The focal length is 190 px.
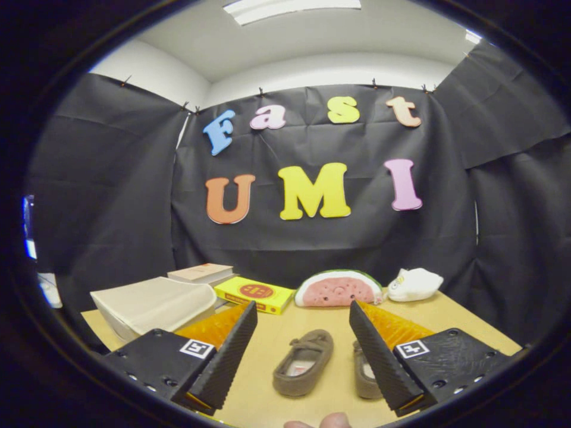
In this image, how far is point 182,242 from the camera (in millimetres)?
1126

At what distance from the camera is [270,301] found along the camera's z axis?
0.57 metres

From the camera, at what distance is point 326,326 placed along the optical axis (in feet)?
1.41

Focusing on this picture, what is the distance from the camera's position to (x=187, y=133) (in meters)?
1.20

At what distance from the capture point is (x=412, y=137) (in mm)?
802

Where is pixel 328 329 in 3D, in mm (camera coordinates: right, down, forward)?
(101, 353, 410)

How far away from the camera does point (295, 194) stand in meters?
0.98

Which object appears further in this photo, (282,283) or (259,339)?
(282,283)

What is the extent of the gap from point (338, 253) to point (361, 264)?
0.14 metres

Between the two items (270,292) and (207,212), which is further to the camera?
(207,212)

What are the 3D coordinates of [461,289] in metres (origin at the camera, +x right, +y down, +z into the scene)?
(0.905, 0.467, 0.595)

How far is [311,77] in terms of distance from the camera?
1.05m

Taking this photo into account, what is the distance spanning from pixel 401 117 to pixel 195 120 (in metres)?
1.45

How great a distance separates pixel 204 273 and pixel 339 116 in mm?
1155

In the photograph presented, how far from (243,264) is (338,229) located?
0.55 meters

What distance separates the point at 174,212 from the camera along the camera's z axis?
114.0 centimetres

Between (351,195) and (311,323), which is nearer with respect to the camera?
(311,323)
